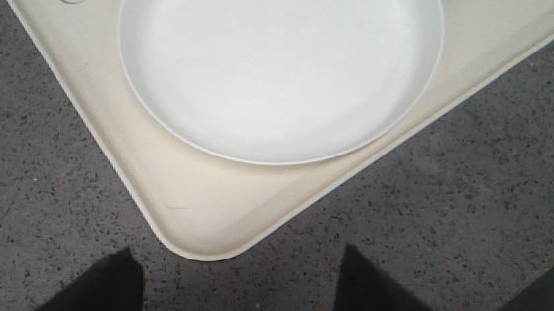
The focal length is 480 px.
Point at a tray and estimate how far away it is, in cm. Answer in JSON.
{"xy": [209, 206], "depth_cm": 26.0}
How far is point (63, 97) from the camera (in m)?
0.29
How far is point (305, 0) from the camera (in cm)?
30.3
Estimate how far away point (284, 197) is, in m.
0.26
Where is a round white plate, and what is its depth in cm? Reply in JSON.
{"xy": [267, 62], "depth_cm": 28.9}
